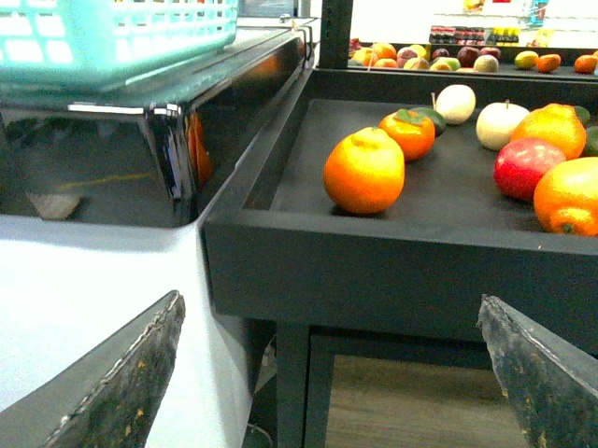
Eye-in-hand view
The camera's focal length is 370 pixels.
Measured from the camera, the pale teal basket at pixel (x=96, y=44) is 19.6 centimetres away.
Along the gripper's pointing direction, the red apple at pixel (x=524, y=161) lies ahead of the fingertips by 33.9 centimetres.
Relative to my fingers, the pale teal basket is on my left.
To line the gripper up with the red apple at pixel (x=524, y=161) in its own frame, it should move 25.9 centimetres to the right and 8.1 centimetres down.
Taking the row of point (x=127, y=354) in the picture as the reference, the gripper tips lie above it.
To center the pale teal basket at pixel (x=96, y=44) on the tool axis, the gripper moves 11.6 centimetres to the left and 5.6 centimetres up.
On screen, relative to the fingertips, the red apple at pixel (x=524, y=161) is higher.
